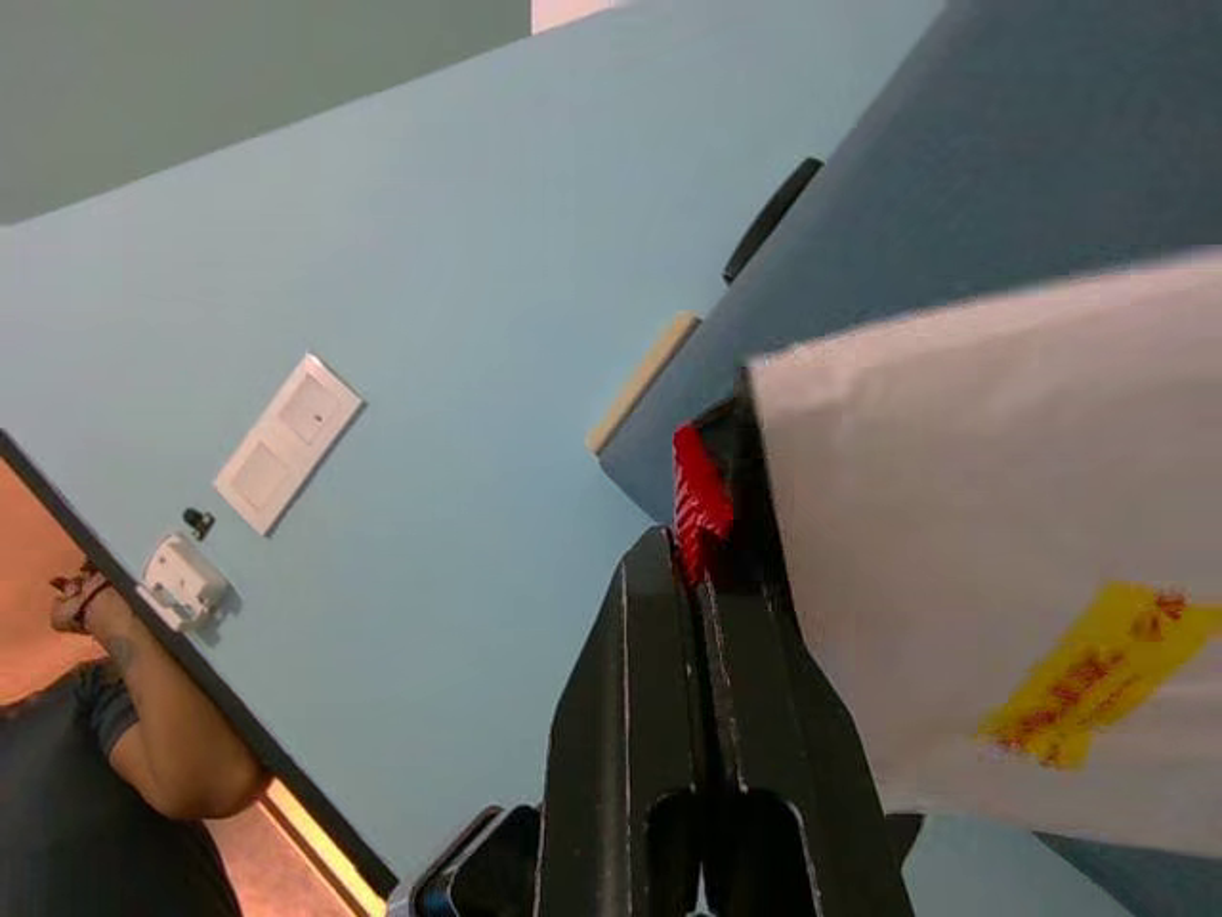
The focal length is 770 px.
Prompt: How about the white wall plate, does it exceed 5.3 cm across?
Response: yes

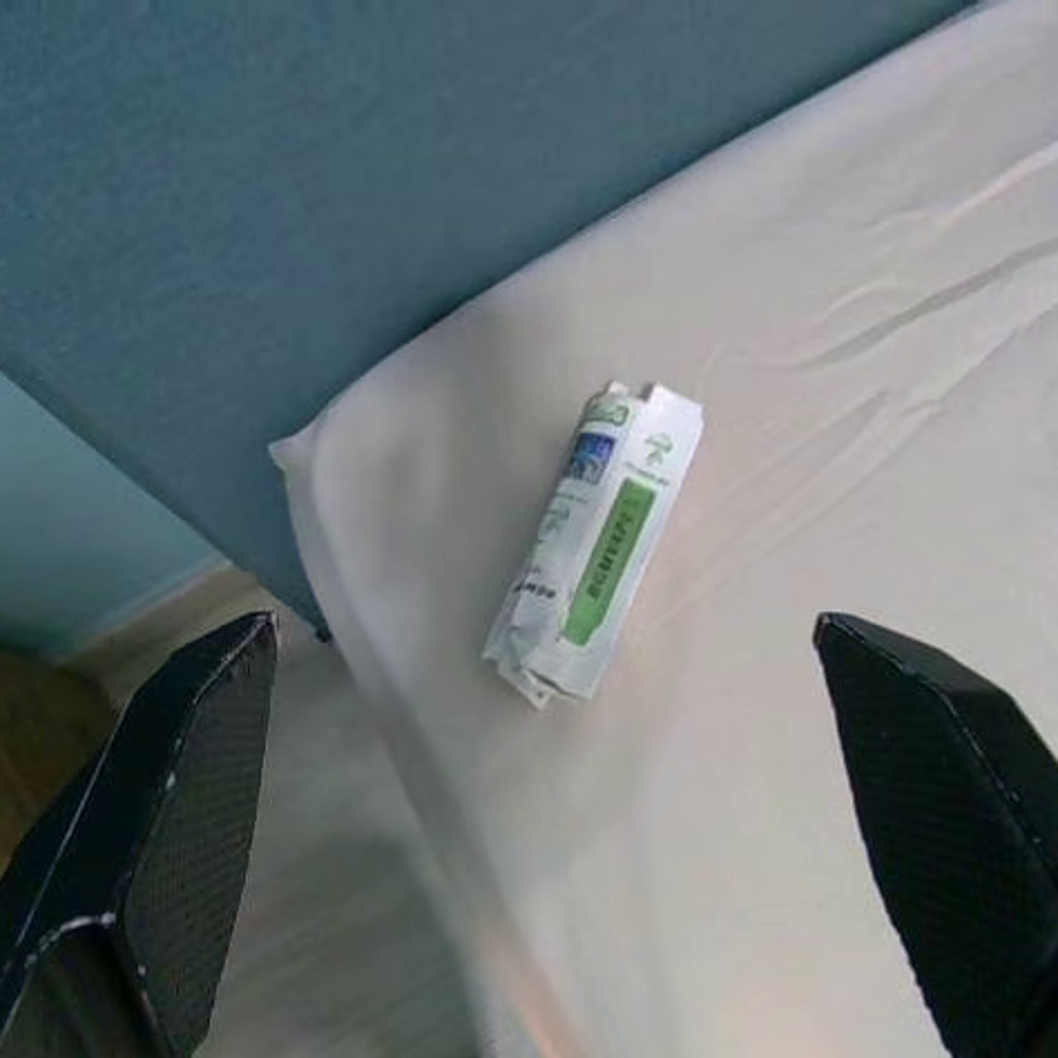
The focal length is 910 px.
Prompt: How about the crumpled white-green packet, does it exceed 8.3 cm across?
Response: no

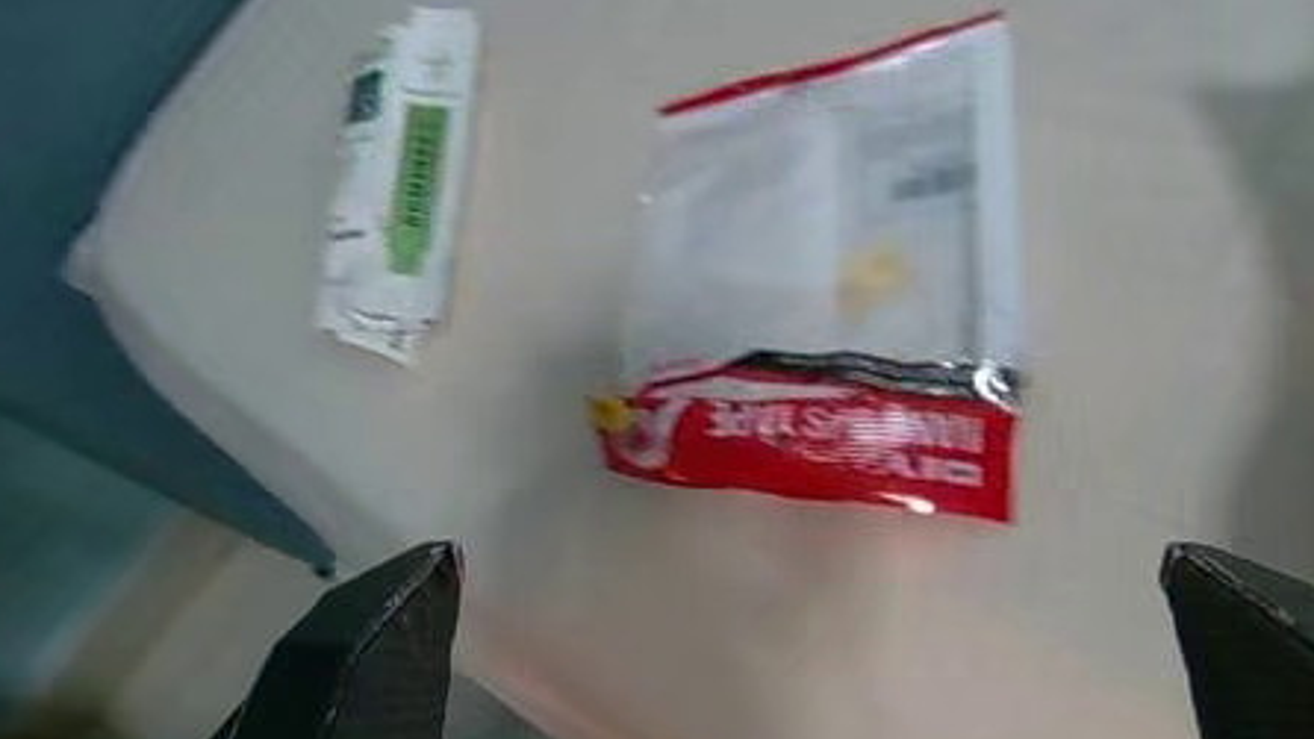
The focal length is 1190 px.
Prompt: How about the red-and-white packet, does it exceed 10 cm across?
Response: yes

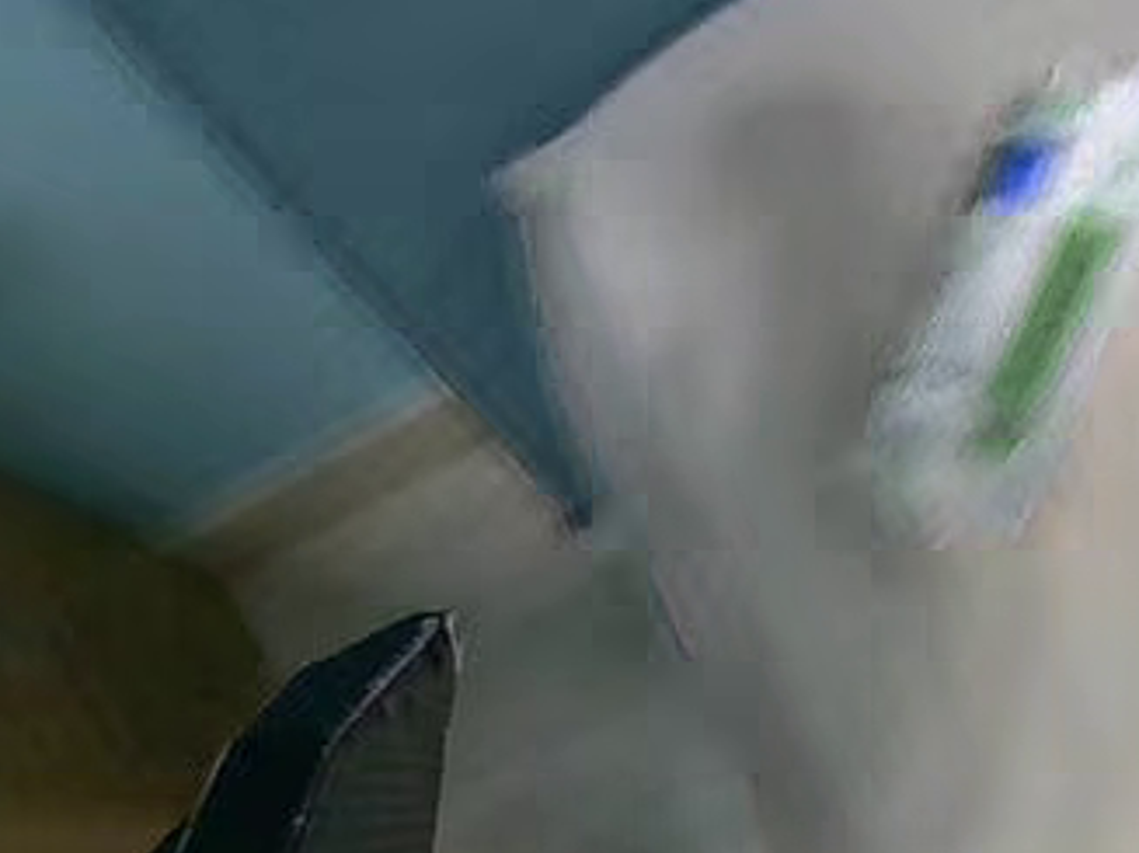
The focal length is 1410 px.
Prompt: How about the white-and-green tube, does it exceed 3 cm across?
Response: yes

